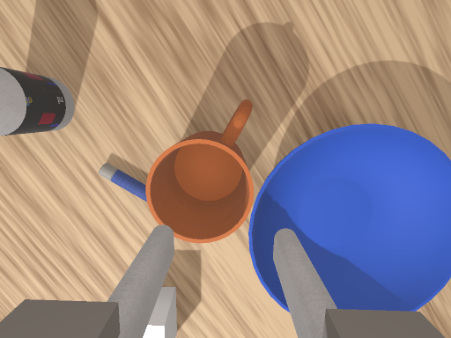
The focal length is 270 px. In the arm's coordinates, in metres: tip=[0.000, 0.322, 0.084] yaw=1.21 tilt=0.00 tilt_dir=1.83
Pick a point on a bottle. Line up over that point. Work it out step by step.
Bottle: at (33, 103)
Spot straight below the gripper: (225, 166)
Gap right in the picture ≈ -0.150 m
Gap up in the picture ≈ 0.056 m
Picture right, in the arm's axes = (cos(yaw), sin(yaw)) = (cos(1.21), sin(1.21)) = (0.353, 0.936)
Picture up, in the arm's axes = (-sin(yaw), cos(yaw)) = (-0.936, 0.353)
Move = gap right · picture right + gap up · picture up = -0.150 · (0.353, 0.936) + 0.056 · (-0.936, 0.353) = (-0.105, -0.121) m
Goal = tip + move = (0.000, 0.322) + (-0.105, -0.121) = (-0.105, 0.201) m
Distance to move = √((-0.105)² + (-0.121)²) = 0.160 m
Lined up before the move (within 0.02 m)? 0.160 ≥ 0.02, so no
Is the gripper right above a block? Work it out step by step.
Block: at (163, 316)
Spot straight below the gripper: (225, 166)
Gap right in the picture ≈ -0.056 m
Gap up in the picture ≈ -0.141 m
Picture right, in the arm's axes = (cos(yaw), sin(yaw)) = (cos(1.21), sin(1.21)) = (0.353, 0.936)
Picture up, in the arm's axes = (-sin(yaw), cos(yaw)) = (-0.936, 0.353)
Move = gap right · picture right + gap up · picture up = -0.056 · (0.353, 0.936) + (-0.141) · (-0.936, 0.353) = (0.112, -0.102) m
Goal = tip + move = (0.000, 0.322) + (0.112, -0.102) = (0.112, 0.220) m
Distance to move = √(0.112² + (-0.102)²) = 0.151 m
Lined up (within 0.02 m)? 0.151 ≥ 0.02, so no
